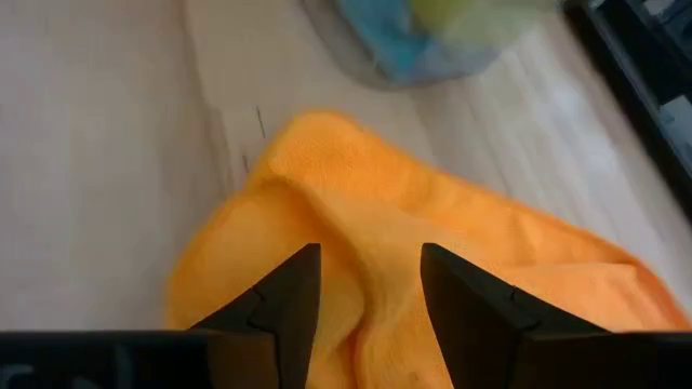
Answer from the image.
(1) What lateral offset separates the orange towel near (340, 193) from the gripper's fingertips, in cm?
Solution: From here, 1.2cm left.
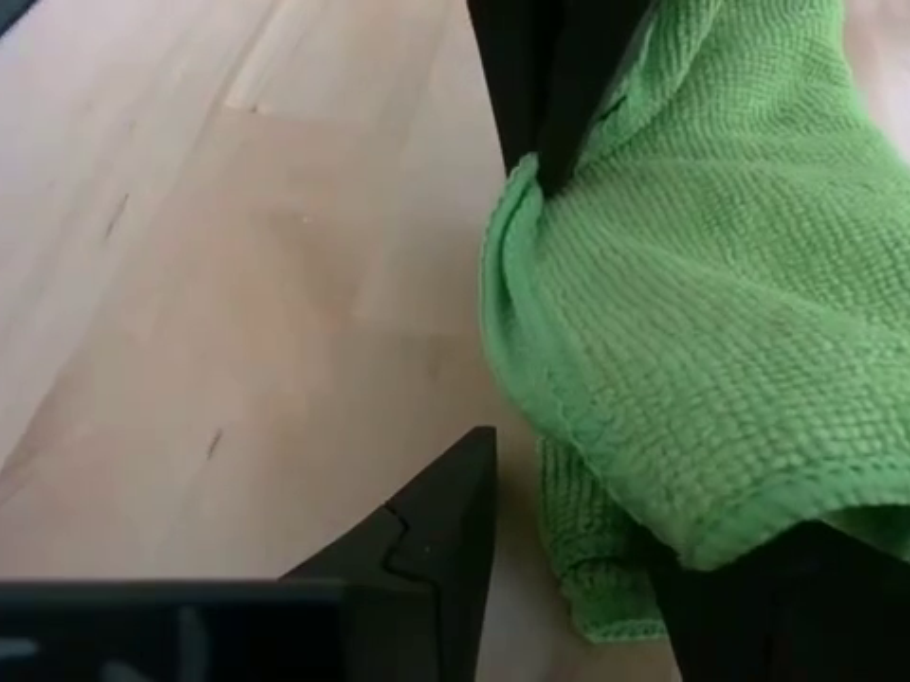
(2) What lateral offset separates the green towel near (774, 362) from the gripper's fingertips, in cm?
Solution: From here, 2.2cm right.
